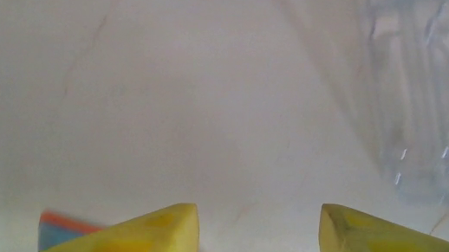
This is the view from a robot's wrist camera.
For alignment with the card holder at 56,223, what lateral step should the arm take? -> left: 166 mm
